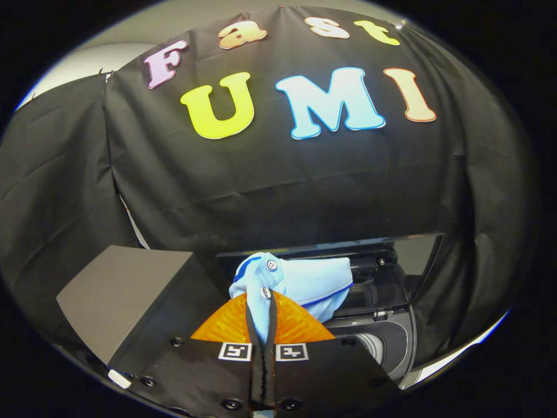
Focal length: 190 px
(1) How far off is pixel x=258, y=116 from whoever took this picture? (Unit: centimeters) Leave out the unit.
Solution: 65.3
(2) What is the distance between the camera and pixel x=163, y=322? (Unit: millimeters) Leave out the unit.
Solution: 193
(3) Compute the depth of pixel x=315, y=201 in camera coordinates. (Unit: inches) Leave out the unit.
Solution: 29.8
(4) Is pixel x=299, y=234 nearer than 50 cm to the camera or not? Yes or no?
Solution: no
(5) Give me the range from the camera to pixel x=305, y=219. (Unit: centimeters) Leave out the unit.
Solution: 80.1
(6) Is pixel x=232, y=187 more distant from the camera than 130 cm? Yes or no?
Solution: no
